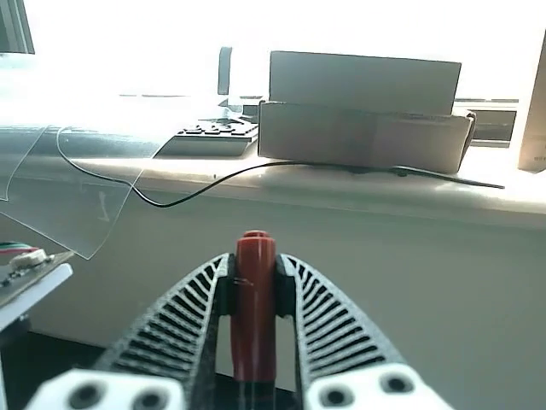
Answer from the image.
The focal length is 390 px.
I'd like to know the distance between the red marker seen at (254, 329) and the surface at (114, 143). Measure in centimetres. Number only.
33.5
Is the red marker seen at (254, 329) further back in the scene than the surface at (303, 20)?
No.
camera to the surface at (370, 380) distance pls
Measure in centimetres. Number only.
7.6
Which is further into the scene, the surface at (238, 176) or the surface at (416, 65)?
surface at (238, 176)
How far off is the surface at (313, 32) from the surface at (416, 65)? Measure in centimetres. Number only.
29.1
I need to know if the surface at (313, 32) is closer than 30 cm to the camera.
No.
